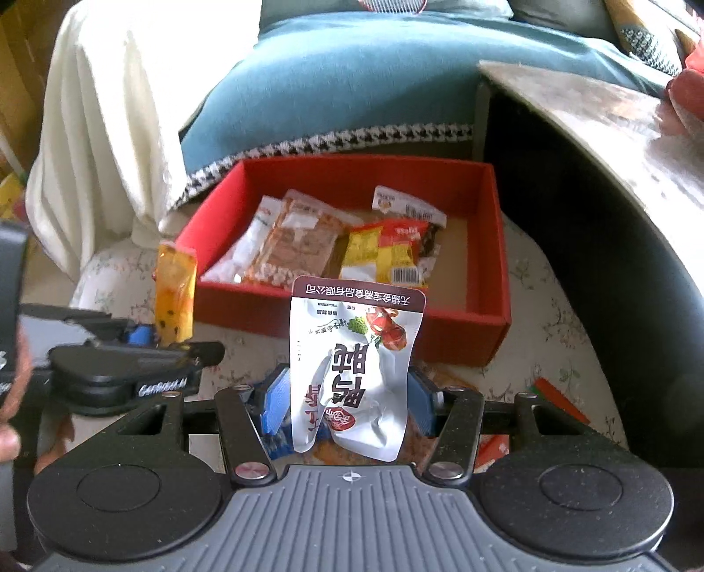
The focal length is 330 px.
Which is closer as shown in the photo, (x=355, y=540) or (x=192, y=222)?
(x=355, y=540)

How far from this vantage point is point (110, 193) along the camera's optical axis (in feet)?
1.105

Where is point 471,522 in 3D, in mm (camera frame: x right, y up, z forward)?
(20, -37, 43)

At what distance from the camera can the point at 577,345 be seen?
0.241m

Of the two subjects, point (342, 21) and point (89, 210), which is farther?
point (342, 21)

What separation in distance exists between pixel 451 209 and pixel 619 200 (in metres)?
0.187

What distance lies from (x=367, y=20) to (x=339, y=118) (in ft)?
1.408

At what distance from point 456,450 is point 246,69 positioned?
0.440 metres

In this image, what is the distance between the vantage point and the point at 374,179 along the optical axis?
327mm

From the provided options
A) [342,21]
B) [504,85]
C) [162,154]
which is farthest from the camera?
[342,21]

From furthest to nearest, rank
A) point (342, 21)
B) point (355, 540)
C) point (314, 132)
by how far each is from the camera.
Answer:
point (342, 21) > point (314, 132) > point (355, 540)

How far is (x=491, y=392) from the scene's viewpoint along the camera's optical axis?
0.233 meters

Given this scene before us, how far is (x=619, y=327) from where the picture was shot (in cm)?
19.7

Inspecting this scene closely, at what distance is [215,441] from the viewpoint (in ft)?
0.753

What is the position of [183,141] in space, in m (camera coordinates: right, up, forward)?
(-0.195, 0.180, 0.312)

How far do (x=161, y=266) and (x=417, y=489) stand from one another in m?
0.206

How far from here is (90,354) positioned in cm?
12.4

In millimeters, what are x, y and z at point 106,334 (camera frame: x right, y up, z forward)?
(-164, -25, 174)

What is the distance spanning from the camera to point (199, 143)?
0.314m

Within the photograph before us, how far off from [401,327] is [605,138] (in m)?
0.241

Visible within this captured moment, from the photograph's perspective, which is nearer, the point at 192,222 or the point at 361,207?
the point at 192,222

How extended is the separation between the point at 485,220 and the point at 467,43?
26.2 centimetres

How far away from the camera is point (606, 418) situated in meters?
0.202
